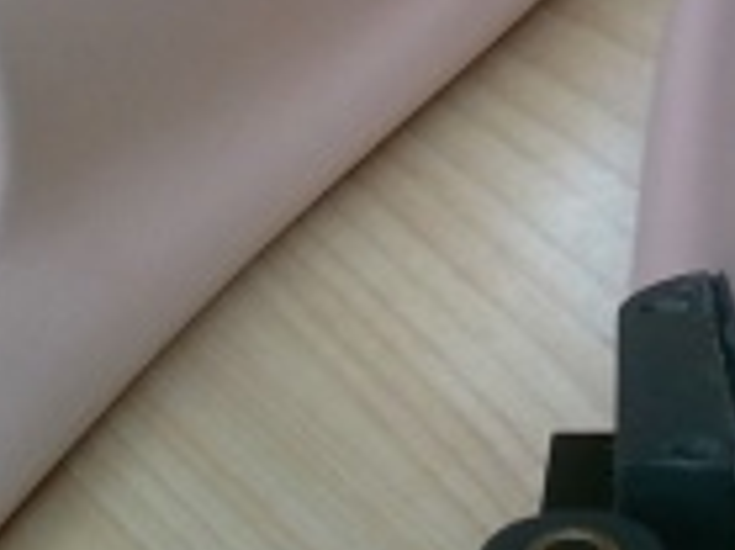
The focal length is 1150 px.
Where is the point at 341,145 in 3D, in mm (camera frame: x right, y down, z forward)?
(-3, -21, 199)

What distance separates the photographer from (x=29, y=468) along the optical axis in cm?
19.1

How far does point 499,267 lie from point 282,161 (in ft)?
0.125

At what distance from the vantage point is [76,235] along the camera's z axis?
17.5 centimetres

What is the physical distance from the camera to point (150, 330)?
0.193 m

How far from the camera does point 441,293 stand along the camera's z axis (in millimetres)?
188

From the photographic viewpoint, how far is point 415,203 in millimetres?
197

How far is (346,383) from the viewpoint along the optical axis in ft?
0.616

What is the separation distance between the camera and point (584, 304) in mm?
178

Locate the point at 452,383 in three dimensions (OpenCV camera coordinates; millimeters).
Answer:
(14, 17, 181)

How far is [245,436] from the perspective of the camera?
0.625 ft

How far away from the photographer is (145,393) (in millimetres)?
201

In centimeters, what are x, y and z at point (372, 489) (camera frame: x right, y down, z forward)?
(0.1, 3.3, 17.9)

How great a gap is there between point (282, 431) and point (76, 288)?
37 mm

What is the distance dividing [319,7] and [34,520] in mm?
93

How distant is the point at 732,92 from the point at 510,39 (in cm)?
8.6

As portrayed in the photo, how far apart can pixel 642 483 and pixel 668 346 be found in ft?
0.056

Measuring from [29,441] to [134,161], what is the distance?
0.151ft
